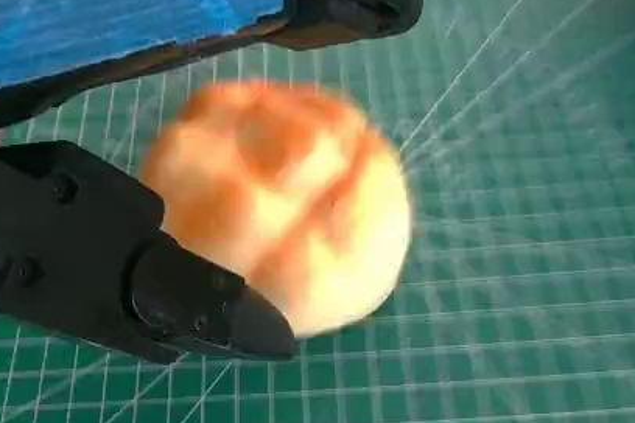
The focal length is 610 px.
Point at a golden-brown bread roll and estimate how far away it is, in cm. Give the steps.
Position in the image: (280, 187)
Opposite edges: (186, 109), (398, 277)
Size in the image = √((398 − 186)² + (277 − 109)²) = 270 px
True size ≈ 6.9 cm
Distance from the camera = focal length × true size / size in the image = 610 × 6.9 / 270 = 15.6 cm
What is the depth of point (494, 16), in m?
0.227
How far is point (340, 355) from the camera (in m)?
0.170
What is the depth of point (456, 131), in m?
0.203
